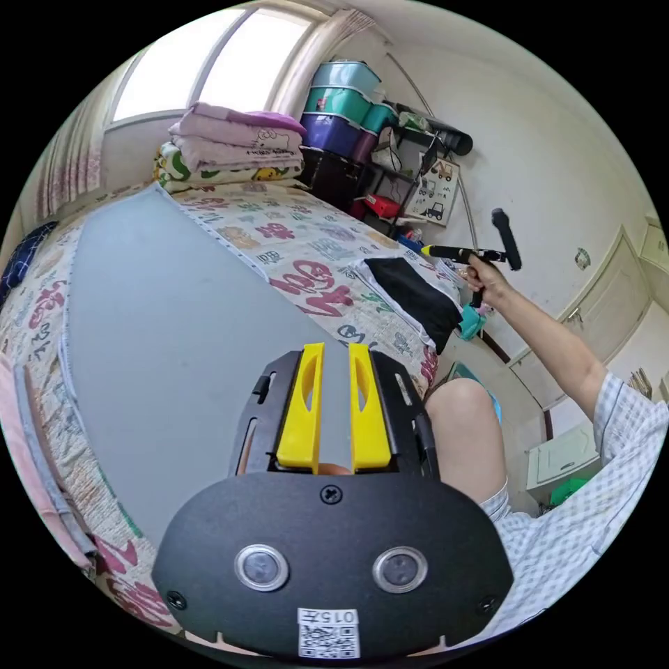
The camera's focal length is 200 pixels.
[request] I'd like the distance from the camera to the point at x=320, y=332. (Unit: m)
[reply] about 0.431m
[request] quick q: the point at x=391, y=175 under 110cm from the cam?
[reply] no
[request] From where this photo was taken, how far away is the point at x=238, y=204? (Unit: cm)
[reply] about 78.1cm
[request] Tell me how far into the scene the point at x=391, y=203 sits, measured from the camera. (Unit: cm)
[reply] about 174.2cm
